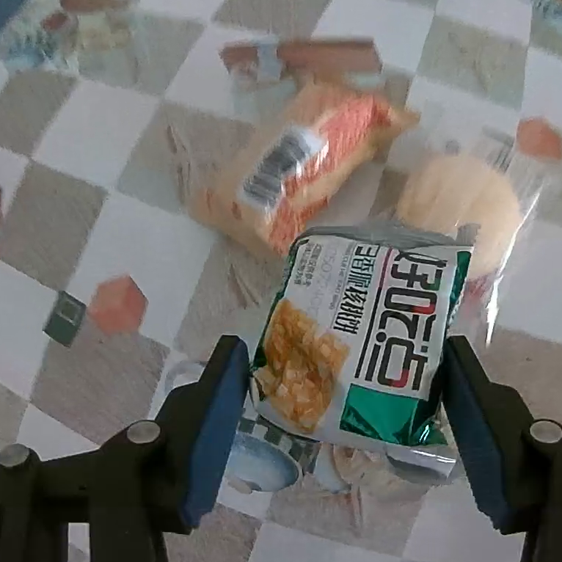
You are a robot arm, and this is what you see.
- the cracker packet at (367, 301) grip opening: 4.3 centimeters.
